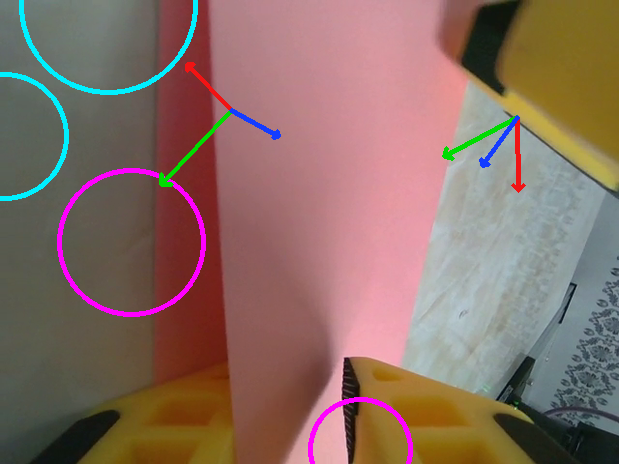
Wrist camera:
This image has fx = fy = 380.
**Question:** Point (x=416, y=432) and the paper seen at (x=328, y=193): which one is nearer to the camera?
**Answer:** Point (x=416, y=432).

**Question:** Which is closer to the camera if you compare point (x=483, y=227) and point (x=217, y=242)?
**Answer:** Point (x=217, y=242).

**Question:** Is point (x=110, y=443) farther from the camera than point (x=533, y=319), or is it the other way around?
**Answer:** Point (x=533, y=319).

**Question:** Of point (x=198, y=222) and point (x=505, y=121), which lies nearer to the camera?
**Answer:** Point (x=198, y=222).

